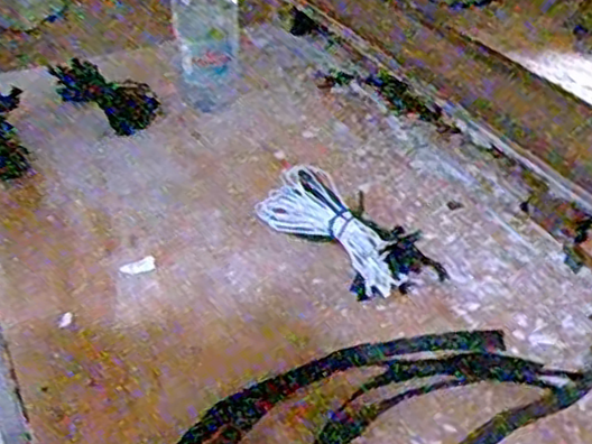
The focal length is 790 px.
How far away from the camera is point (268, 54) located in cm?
91.4

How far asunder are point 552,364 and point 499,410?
0.207ft

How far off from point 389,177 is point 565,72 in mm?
2208

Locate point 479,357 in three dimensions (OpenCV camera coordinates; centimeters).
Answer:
(12.9, 9.5, 56.2)

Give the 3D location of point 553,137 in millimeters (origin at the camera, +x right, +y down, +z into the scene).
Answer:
(230, -76, 718)

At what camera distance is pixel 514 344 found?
0.57 metres

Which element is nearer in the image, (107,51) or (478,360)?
(478,360)

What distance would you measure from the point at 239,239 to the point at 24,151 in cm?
25.6

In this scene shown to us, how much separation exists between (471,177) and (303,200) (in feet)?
0.67

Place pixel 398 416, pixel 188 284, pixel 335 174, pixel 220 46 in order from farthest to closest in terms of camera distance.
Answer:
1. pixel 220 46
2. pixel 335 174
3. pixel 188 284
4. pixel 398 416

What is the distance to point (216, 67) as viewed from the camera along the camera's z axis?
2.837 ft

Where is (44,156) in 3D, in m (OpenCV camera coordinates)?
(-0.246, -0.064, 0.765)

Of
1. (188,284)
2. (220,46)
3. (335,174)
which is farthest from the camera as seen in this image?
(220,46)

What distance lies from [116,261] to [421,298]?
0.831ft

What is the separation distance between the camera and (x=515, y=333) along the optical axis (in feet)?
1.95

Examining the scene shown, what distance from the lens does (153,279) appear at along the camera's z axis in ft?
2.10

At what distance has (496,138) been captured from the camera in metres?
0.76

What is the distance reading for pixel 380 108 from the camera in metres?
0.86

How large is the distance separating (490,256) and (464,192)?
92 mm

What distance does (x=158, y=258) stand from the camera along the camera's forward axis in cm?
65.9

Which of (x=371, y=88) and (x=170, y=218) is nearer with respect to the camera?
(x=170, y=218)

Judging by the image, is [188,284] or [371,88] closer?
[188,284]

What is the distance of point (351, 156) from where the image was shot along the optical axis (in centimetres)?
78.1
